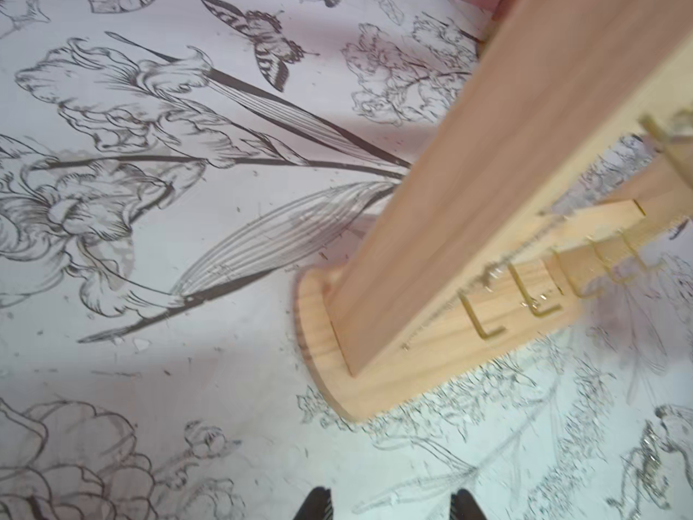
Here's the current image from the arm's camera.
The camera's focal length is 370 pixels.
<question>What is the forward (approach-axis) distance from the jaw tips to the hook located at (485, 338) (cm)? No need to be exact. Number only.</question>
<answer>15</answer>
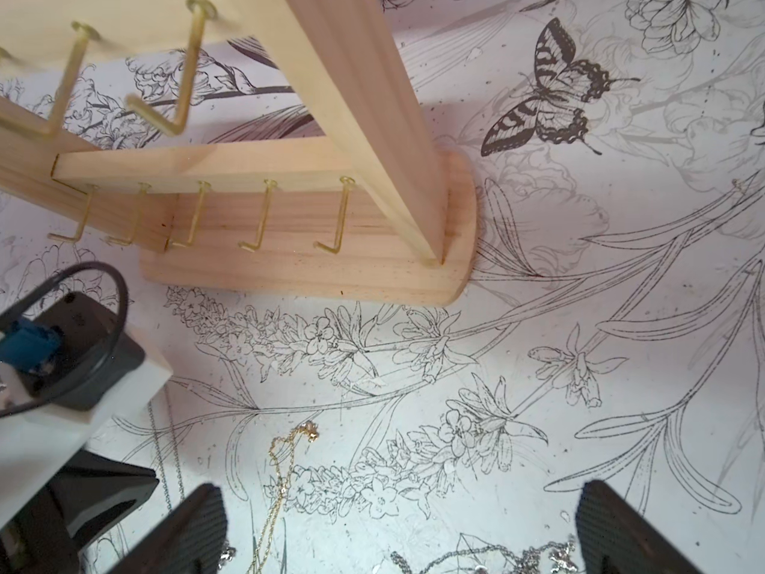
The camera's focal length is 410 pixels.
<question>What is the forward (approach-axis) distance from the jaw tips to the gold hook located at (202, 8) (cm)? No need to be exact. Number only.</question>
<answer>7</answer>
